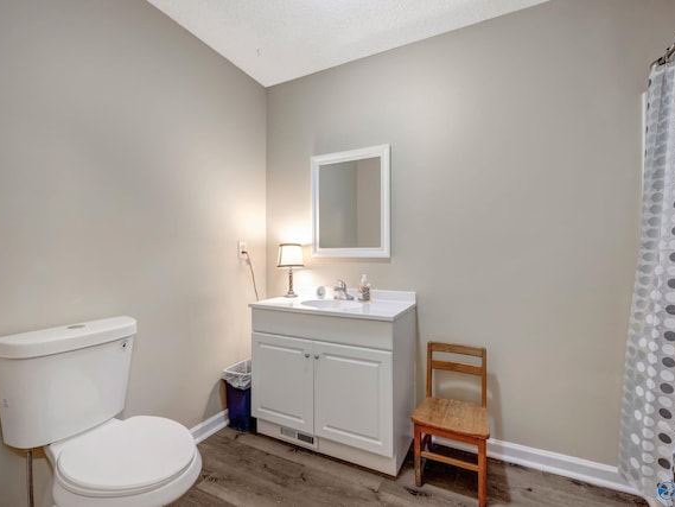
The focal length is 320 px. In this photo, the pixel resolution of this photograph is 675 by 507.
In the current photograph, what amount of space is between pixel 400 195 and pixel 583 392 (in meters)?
1.44

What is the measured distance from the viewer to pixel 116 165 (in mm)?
1600

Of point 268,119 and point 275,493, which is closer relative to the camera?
point 275,493

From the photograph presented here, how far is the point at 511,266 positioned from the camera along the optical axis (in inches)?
67.1

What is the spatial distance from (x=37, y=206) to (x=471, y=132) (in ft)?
6.95

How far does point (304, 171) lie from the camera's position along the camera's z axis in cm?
237

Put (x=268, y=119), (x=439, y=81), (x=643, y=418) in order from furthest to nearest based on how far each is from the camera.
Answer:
(x=268, y=119)
(x=439, y=81)
(x=643, y=418)

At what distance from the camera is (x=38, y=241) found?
134 centimetres

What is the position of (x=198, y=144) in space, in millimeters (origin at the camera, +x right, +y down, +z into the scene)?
(-859, -680, 1999)

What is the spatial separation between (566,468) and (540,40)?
2.25 metres

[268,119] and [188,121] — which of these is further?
[268,119]

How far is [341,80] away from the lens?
7.22 feet

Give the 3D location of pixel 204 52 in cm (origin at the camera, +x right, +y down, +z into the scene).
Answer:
(-84, -127, 204)

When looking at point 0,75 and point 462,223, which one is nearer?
point 0,75

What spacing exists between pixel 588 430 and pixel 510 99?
1780 millimetres

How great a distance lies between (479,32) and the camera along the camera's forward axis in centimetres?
177

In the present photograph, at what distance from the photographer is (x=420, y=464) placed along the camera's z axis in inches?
61.3

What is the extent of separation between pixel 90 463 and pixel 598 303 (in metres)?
2.22

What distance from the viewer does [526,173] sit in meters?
1.67

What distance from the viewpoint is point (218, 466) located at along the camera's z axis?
175cm

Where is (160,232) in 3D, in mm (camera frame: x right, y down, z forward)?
(-977, -119, 1792)

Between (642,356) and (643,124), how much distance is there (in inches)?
41.6

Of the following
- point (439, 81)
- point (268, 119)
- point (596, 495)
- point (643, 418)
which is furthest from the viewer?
point (268, 119)
